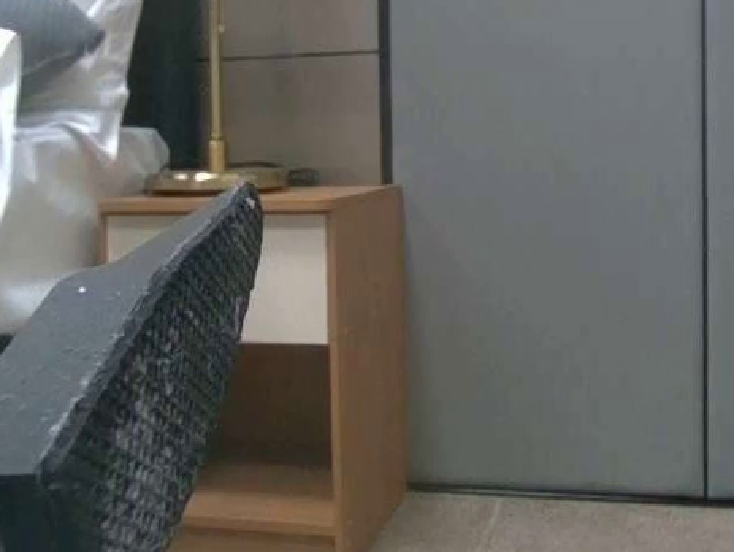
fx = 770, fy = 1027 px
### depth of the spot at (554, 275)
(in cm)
136.5

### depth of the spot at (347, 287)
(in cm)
120.9

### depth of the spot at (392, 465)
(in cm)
140.1

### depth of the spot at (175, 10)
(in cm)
150.6

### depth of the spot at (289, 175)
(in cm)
150.2

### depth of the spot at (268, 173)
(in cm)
136.6

